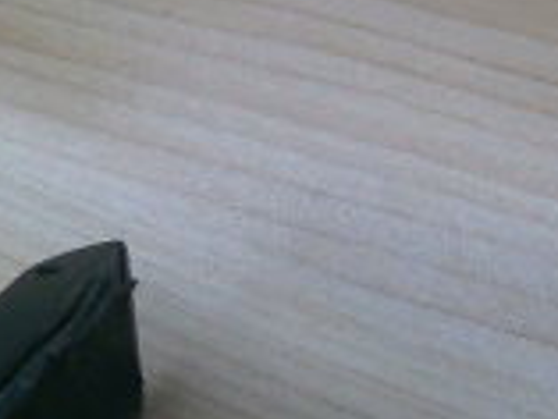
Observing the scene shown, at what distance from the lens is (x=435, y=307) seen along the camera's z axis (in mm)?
108

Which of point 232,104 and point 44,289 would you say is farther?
point 232,104

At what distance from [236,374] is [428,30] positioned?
6.8cm

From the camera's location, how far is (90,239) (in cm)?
11.9

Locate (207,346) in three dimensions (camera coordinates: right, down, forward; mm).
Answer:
(-9, 19, 109)

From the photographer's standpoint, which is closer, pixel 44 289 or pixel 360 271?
pixel 44 289

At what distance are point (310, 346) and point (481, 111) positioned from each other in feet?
0.159

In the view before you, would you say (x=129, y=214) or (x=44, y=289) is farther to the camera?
(x=129, y=214)

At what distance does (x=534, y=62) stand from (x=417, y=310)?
5.0 centimetres

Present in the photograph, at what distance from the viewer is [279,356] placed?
0.350 ft

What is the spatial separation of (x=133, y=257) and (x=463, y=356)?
0.164 feet

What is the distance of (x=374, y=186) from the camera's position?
0.390 feet

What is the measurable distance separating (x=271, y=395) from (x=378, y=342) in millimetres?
16

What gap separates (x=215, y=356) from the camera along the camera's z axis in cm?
10.8

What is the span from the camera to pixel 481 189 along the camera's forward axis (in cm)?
11.7

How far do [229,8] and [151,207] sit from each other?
42 mm

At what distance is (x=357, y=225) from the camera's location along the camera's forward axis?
0.116 meters

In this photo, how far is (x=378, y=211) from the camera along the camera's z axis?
0.117 m

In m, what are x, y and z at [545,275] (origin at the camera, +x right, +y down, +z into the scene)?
(0.039, 0.010, 0.108)

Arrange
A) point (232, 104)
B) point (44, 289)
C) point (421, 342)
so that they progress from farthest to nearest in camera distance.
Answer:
point (232, 104), point (421, 342), point (44, 289)

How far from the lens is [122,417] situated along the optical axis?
0.310 ft

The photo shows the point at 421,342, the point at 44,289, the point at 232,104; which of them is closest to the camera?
the point at 44,289

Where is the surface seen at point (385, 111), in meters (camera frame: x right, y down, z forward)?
(0.018, -0.016, 0.126)
